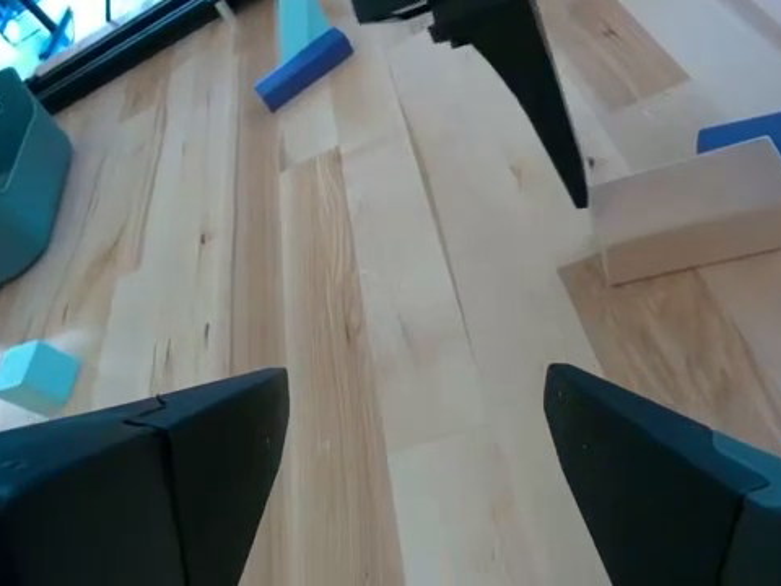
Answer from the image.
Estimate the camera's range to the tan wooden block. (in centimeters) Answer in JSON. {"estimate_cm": 18.2}
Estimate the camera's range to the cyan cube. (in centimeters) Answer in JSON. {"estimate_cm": 29.6}
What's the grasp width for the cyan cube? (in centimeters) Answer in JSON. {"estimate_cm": 4.3}
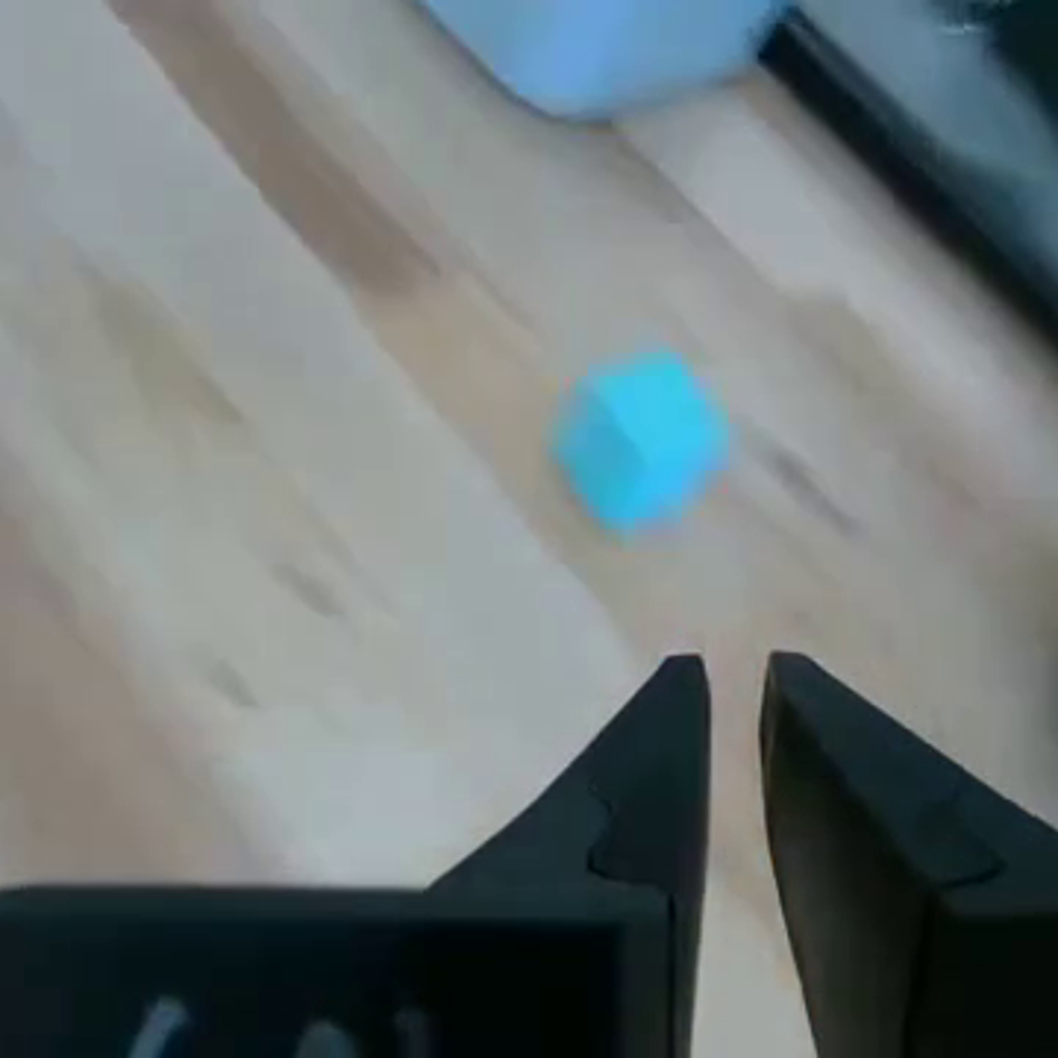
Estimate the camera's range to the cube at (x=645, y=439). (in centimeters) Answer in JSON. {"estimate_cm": 22.9}
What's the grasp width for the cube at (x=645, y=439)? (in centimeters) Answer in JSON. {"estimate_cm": 4.3}
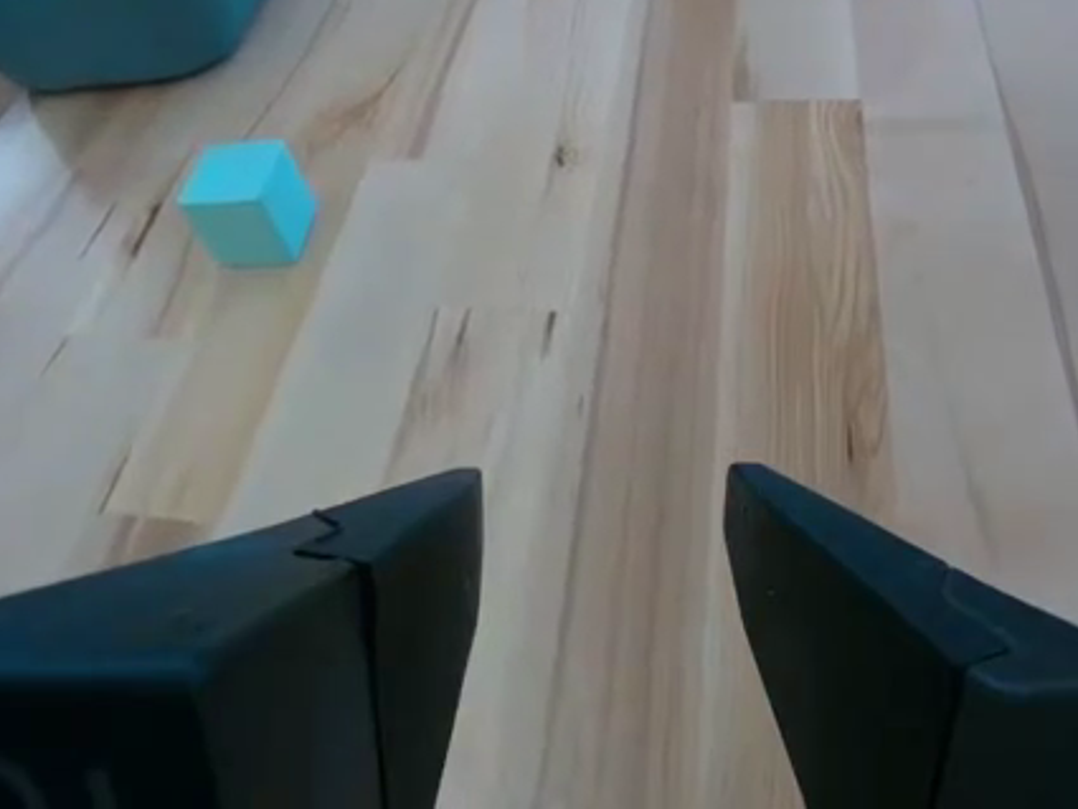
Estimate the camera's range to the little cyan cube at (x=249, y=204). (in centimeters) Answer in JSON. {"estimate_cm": 26.1}
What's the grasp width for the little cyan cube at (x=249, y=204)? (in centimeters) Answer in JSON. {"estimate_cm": 4.5}
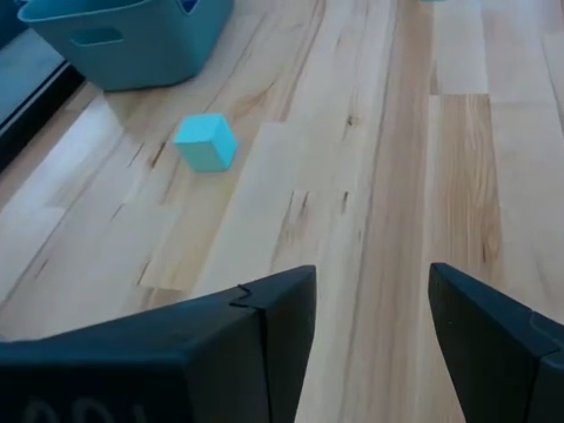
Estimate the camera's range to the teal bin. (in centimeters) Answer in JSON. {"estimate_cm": 32.0}
